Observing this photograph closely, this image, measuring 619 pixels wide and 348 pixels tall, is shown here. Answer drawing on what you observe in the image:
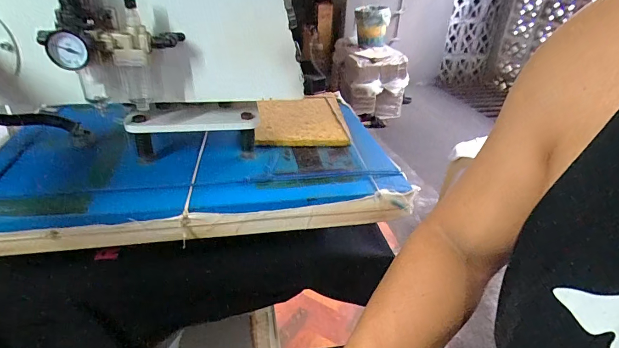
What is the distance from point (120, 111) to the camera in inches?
19.63

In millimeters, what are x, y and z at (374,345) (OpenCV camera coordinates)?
(56, 148, 314)

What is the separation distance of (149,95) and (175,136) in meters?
0.068

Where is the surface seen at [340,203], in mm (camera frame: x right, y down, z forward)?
(42, 40, 494)

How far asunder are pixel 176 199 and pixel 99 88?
0.163 metres

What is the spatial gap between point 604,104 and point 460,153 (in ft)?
6.645

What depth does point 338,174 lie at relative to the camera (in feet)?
1.780

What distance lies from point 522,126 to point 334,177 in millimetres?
303

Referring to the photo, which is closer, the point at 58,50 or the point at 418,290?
the point at 418,290

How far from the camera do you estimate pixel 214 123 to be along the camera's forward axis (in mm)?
523

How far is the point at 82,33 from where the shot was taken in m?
0.395

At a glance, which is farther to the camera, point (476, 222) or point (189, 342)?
point (189, 342)

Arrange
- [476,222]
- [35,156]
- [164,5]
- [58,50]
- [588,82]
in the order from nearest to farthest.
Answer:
1. [588,82]
2. [476,222]
3. [58,50]
4. [164,5]
5. [35,156]

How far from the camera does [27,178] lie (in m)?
0.466

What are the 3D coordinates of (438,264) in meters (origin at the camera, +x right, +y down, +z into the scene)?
(0.118, 0.082, 0.330)

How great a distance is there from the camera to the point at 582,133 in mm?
205

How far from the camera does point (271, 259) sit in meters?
0.565

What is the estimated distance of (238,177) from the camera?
0.513 meters

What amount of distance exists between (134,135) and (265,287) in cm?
30.3

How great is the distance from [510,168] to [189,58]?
1.294ft

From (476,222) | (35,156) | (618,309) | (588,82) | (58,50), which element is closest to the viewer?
(618,309)

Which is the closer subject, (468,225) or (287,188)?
(468,225)

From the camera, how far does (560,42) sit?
22.6 cm
